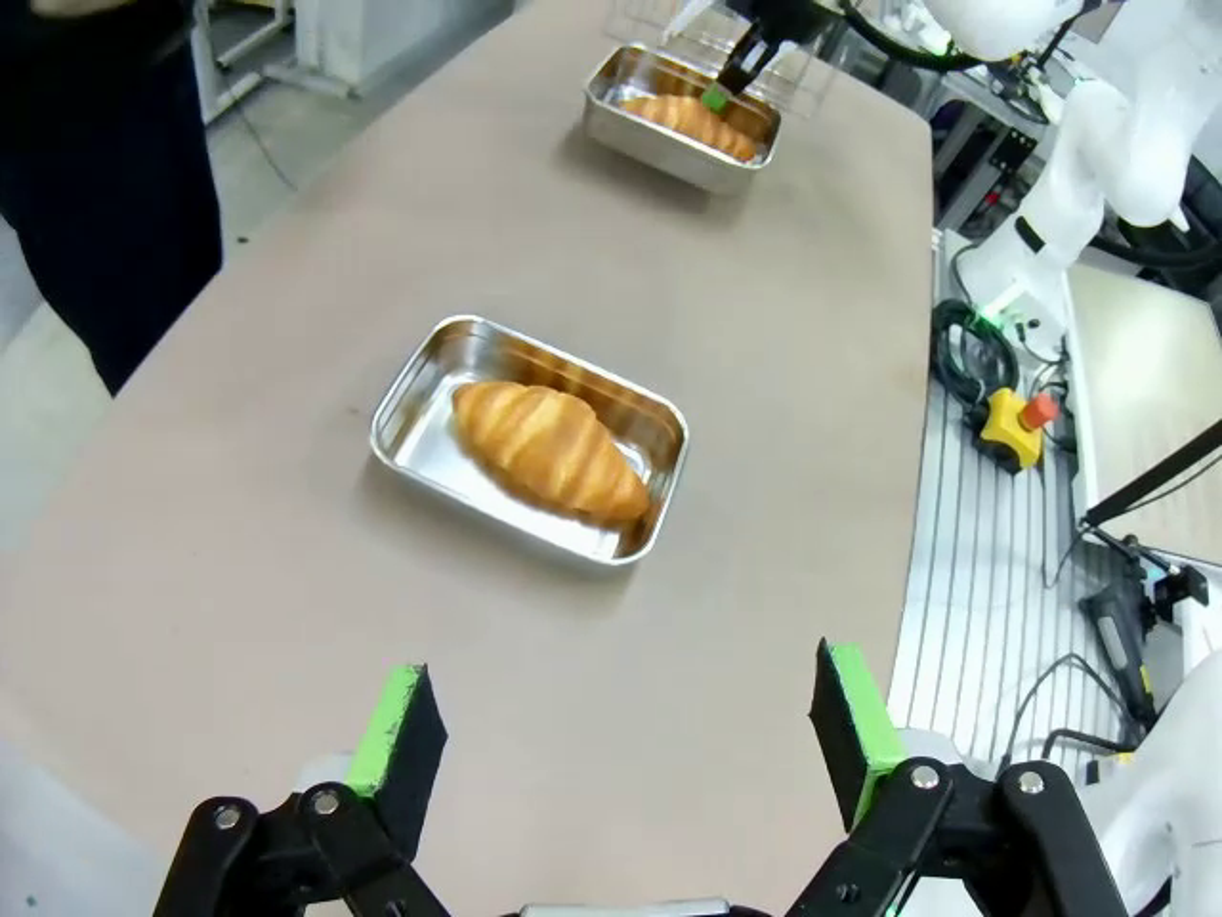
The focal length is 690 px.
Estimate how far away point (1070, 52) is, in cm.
177.7
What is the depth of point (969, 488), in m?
0.769
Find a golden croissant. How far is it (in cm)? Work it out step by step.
Pixel: (545, 444)
Edge pixels: (454, 416), (639, 478)
Apparent size = √((639 - 454)² + (478 - 416)²) = 195 px
Actual size ≈ 13.0 cm
Depth = focal length · actual size / apparent size = 690 · 13.0 / 195 = 46.0 cm
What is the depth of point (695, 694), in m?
0.427
